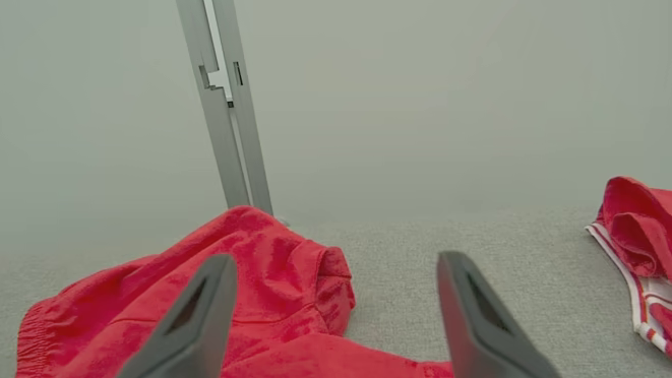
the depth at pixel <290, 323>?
About 29.4 centimeters.
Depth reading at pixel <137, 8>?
The camera is 74.4 centimeters from pixel <137, 8>.
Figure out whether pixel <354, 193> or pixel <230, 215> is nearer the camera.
It's pixel <230, 215>.
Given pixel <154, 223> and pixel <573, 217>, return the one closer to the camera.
Pretty sure it's pixel <573, 217>.
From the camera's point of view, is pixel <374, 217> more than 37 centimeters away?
yes
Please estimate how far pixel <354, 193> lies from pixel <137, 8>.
They're about 43.1 centimeters apart.
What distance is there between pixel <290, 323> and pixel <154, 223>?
~64.3 centimeters
